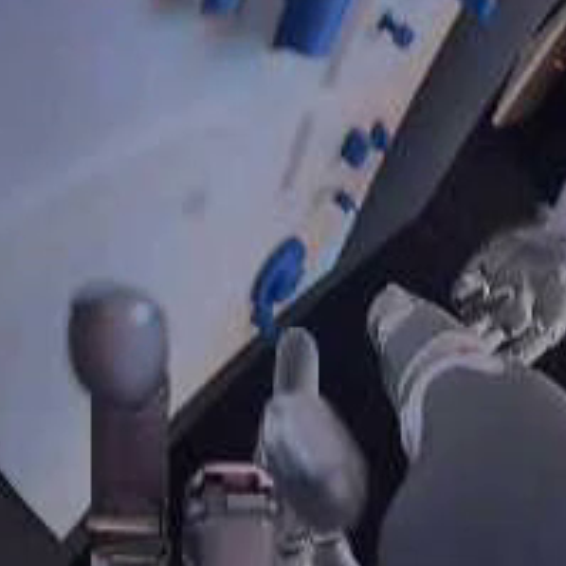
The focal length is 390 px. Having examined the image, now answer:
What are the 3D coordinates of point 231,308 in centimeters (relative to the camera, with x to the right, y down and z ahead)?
(-4.2, 1.6, 32.6)

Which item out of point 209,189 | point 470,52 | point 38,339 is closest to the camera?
point 38,339

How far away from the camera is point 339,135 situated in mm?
286

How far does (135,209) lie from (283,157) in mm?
107

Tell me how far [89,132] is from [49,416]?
0.117m

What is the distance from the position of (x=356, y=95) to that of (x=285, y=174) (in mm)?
67

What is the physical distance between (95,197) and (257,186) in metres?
0.115

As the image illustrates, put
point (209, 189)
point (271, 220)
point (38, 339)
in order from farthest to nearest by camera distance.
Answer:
point (271, 220) > point (209, 189) > point (38, 339)

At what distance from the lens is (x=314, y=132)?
258mm

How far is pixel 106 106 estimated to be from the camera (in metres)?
0.133

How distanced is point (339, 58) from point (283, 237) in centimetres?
13.3

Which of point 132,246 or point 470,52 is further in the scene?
point 470,52

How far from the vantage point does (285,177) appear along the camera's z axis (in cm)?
26.9

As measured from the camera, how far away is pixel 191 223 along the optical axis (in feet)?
0.694

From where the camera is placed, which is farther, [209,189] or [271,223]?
[271,223]

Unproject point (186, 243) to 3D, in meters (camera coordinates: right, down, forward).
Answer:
(-0.053, -0.019, 0.217)

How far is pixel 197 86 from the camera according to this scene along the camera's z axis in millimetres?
162

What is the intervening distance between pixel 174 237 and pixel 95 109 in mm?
82

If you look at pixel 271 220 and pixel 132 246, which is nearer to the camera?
pixel 132 246

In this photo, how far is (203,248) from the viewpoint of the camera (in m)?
0.235

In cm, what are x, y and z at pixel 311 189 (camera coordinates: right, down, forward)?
(2.1, -6.1, 31.4)

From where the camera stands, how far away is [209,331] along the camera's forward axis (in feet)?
1.016

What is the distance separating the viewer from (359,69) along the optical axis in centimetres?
24.6
